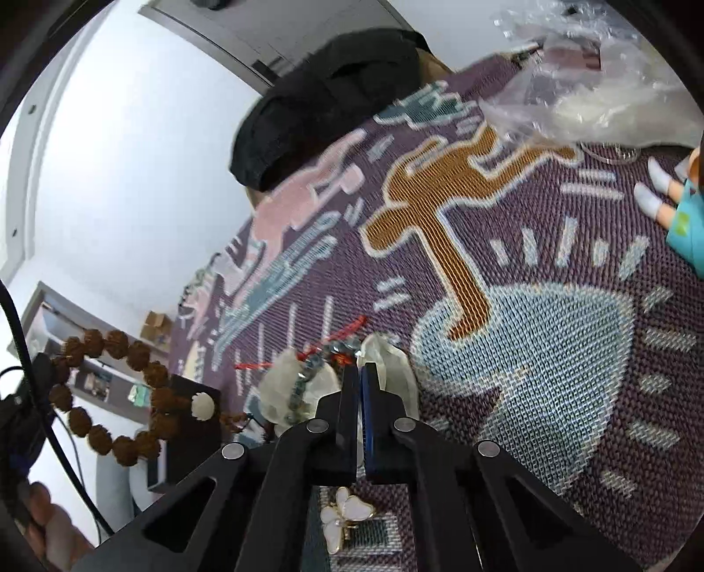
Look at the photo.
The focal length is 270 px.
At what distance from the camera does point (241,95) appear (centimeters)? 104.4 cm
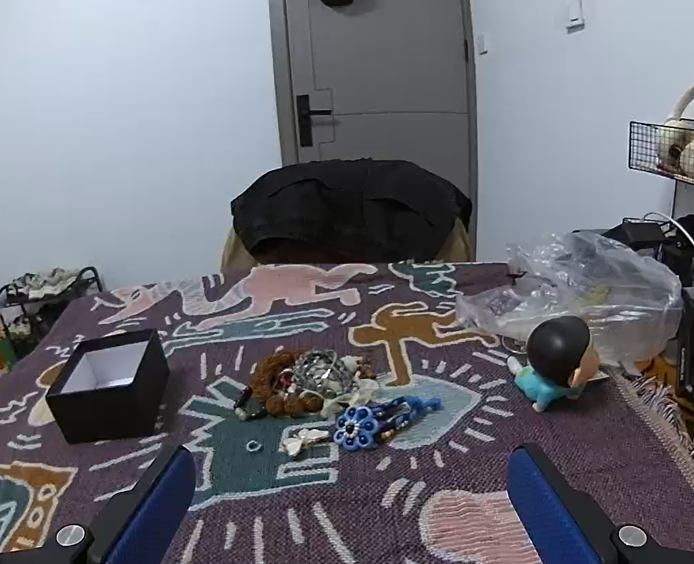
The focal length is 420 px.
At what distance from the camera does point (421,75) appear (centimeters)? 168.4 cm
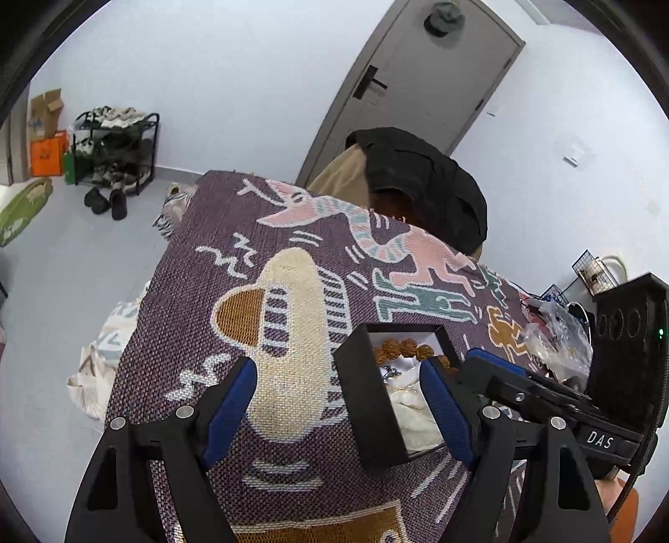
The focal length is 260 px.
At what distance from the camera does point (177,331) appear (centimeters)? 17.7 cm
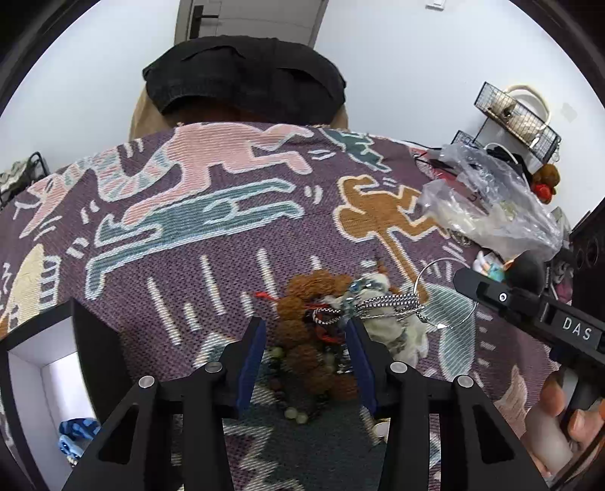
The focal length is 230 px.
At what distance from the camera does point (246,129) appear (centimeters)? 27.6 cm
